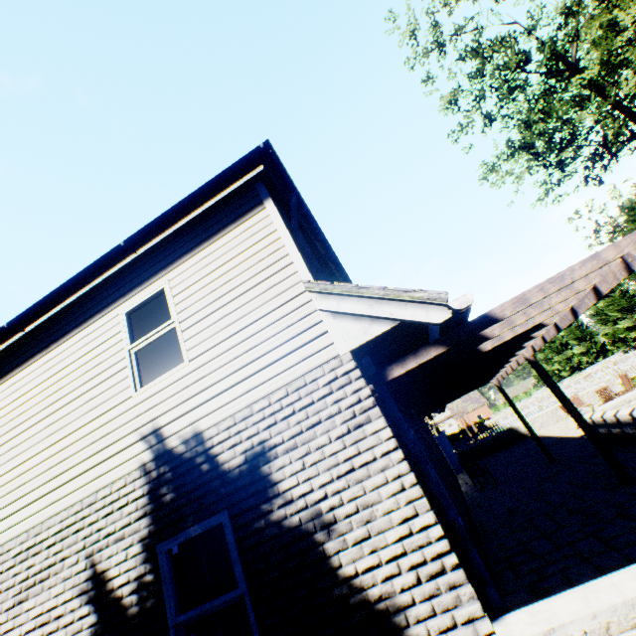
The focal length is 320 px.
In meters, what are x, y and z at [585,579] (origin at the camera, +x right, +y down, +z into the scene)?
(3.48, 3.40, 4.13)

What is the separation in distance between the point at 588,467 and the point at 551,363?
203 ft

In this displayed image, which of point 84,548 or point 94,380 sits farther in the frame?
point 94,380

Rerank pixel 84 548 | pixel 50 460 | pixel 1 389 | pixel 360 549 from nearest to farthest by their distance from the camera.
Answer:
pixel 360 549 < pixel 84 548 < pixel 50 460 < pixel 1 389

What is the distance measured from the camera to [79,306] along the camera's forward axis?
575 centimetres

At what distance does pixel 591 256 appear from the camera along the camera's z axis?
3455 millimetres

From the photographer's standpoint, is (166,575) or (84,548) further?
(84,548)

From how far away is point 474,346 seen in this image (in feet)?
14.1

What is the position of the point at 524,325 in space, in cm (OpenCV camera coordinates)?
(318, 11, 490)

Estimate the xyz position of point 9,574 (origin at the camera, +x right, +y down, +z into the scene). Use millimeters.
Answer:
(-4260, 3547, 4391)

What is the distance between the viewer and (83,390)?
198 inches

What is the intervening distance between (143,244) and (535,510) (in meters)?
9.81

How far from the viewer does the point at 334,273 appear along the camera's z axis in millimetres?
8367

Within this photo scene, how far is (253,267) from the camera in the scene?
4652 millimetres

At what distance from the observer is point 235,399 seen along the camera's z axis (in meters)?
4.06

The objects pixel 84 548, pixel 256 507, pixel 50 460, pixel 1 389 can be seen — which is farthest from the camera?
pixel 1 389

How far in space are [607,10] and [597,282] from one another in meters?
21.4

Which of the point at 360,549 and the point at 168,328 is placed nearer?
the point at 360,549

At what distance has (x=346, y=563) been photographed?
3078 mm

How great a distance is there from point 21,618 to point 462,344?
6807 millimetres

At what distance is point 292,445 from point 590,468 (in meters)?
8.90

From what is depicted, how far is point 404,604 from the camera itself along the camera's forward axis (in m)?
2.83

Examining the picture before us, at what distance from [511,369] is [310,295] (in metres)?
7.84
